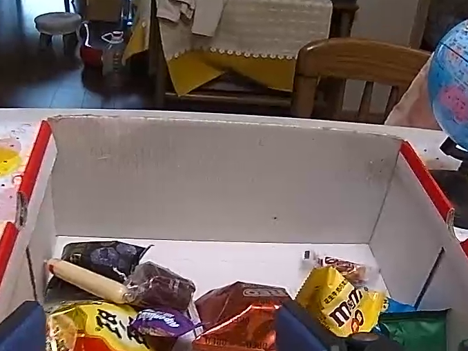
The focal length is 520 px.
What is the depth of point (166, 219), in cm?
40.9
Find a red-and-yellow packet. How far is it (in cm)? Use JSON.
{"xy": [97, 335], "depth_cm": 25.4}
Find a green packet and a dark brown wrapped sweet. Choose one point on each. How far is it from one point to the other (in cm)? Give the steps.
Green packet: at (414, 329), depth ≈ 28.2 cm
Dark brown wrapped sweet: at (160, 285), depth ≈ 28.8 cm
Difference in the image plane ≈ 15.9 cm
Depth difference = 28.8 - 28.2 = 0.6 cm
Total distance = √(difference in the image plane² + depth difference²) = √(15.9² + 0.6²) = 15.9 cm
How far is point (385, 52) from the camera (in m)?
0.84
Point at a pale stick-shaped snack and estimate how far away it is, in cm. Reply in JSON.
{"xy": [88, 279], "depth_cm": 30.9}
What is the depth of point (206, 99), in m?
2.11
